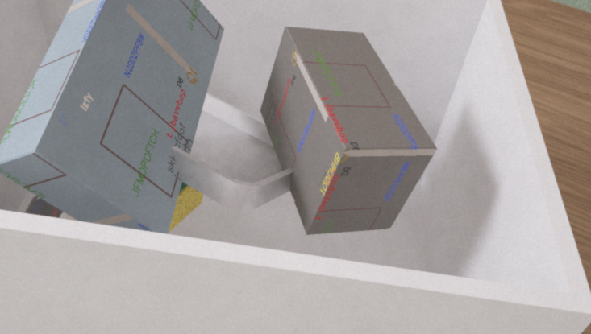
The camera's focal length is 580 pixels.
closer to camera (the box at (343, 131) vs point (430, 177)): box at (343, 131)
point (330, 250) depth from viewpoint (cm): 54.0
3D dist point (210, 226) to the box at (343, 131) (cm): 25.2
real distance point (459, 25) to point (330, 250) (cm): 23.1
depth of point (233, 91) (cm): 56.0
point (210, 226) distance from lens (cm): 54.5
